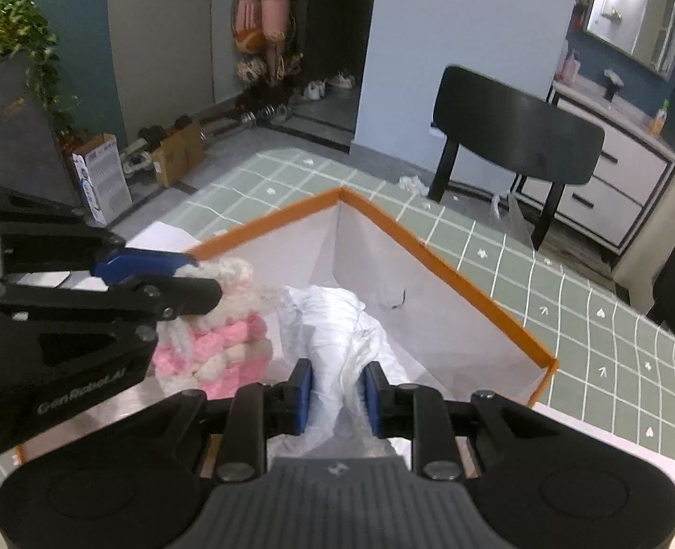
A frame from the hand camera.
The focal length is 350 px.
Query: what is distance of the surface at [377, 312] to the camera
Result: 12.0 inches.
Query: Let me check the distance from the surface at [377, 101] to the surface at [194, 86].
Result: 47.8 inches.
Query: Work out how far the surface at [550, 407] is from the camera's viewpoint.
Result: 10.9 inches.
Query: what depth is the surface at [346, 425] at
Result: 4.6 inches.
